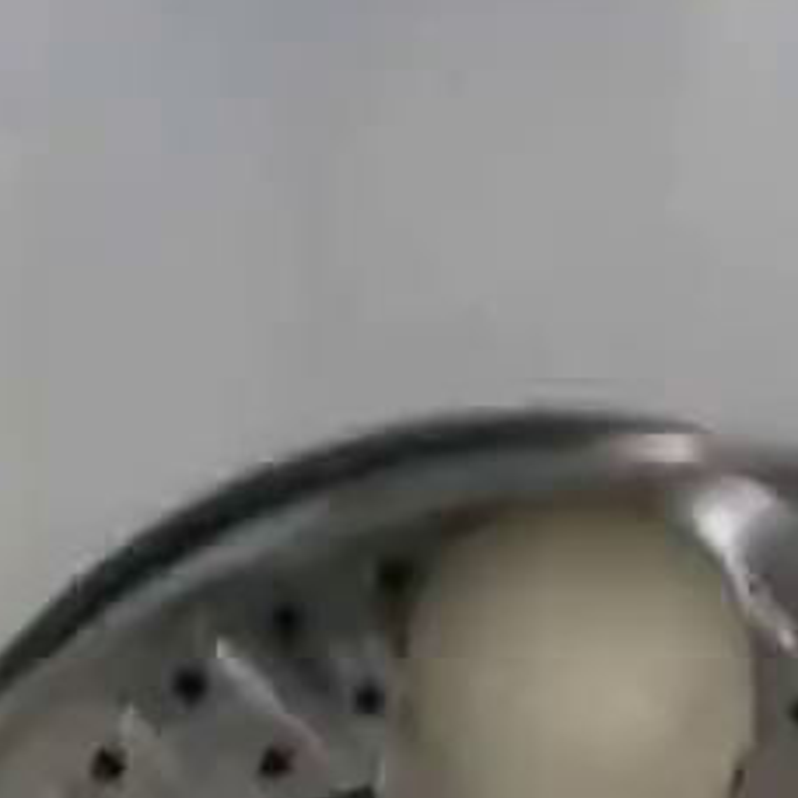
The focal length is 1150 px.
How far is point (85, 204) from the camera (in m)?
0.357
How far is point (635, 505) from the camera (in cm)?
24.6
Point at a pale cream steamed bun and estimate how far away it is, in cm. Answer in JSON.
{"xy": [579, 684], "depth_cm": 21.0}
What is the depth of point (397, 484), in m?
0.172
